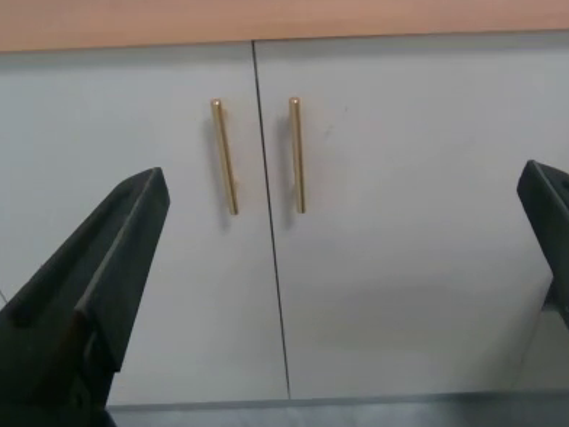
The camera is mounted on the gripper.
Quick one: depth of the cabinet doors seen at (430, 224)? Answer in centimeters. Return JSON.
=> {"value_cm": 61.6}
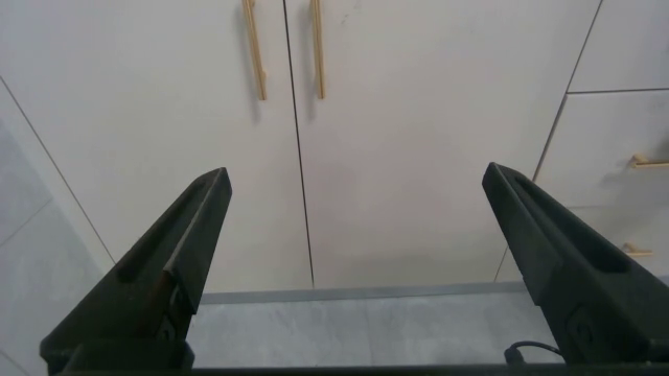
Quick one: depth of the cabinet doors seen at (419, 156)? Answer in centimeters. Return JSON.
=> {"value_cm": 56.2}
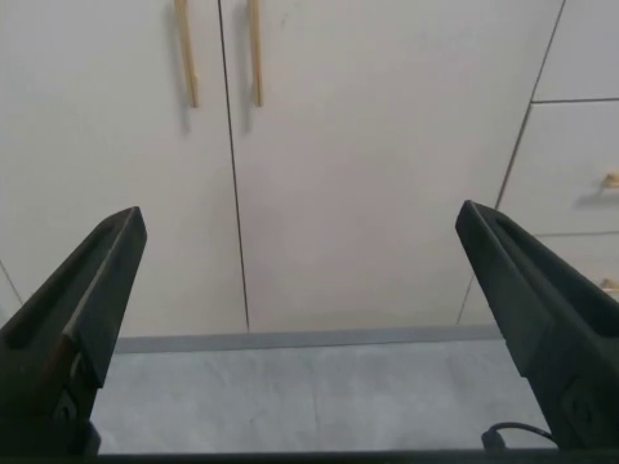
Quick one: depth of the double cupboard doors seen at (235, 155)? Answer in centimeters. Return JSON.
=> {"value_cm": 59.0}
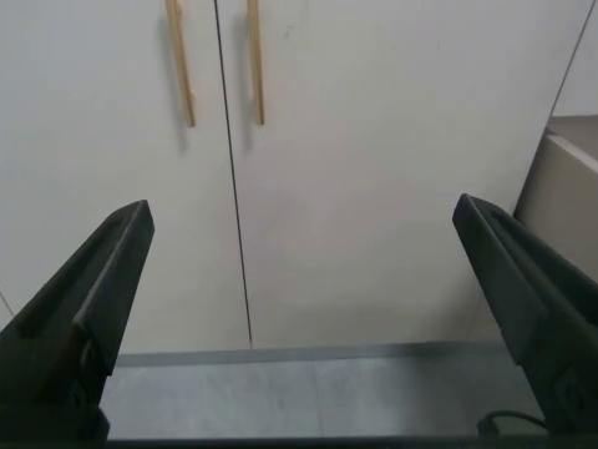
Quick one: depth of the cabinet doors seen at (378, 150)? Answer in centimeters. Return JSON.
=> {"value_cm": 53.9}
